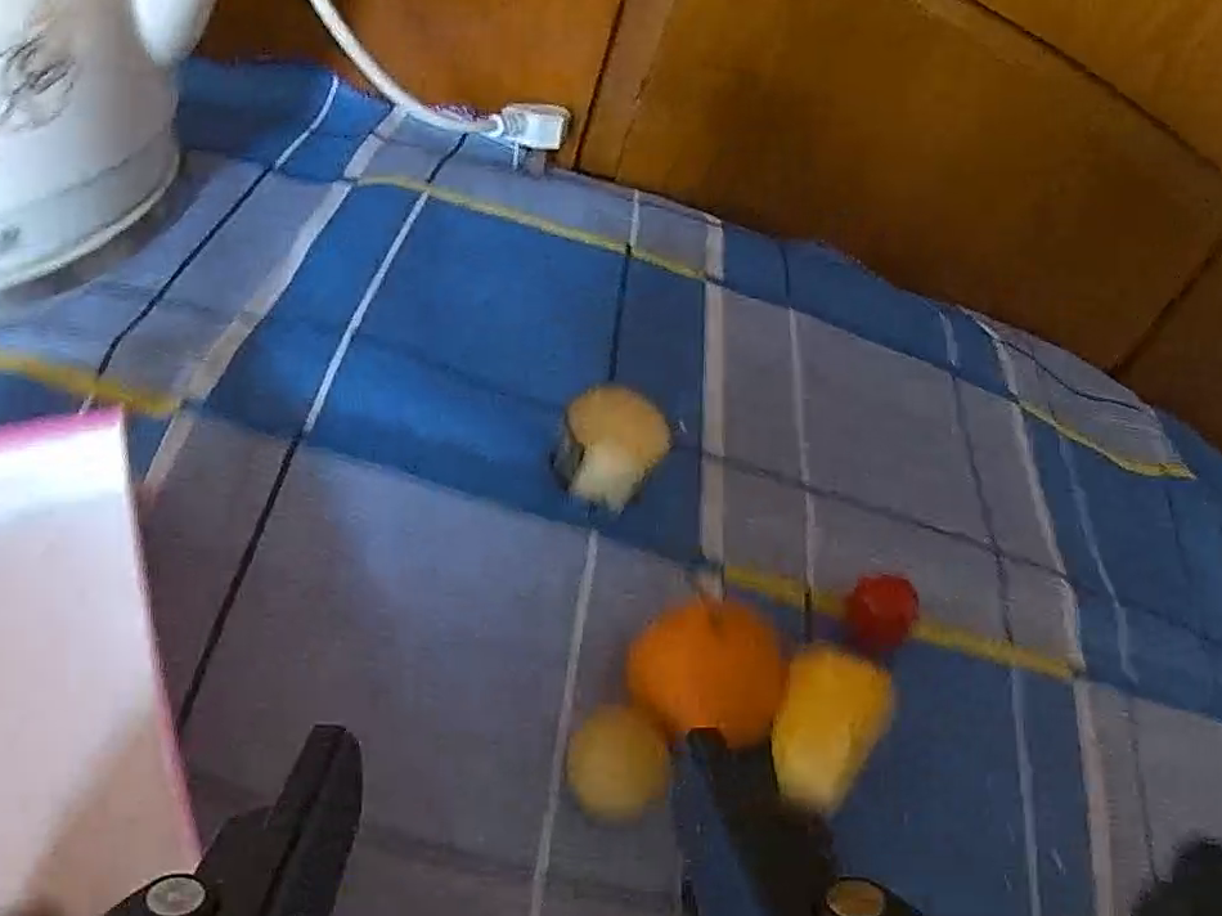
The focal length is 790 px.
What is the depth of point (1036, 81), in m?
0.288
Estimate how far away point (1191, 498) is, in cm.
33.6
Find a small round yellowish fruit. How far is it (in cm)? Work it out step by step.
Pixel: (619, 763)
Endpoints: (617, 704), (617, 820)
Span in the image = 820 - 704 = 116 px
Physical span ~ 2.9 cm
Distance = focal length * physical span / span in the image = 790 * 2.9 / 116 = 19.8 cm
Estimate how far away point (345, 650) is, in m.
0.202
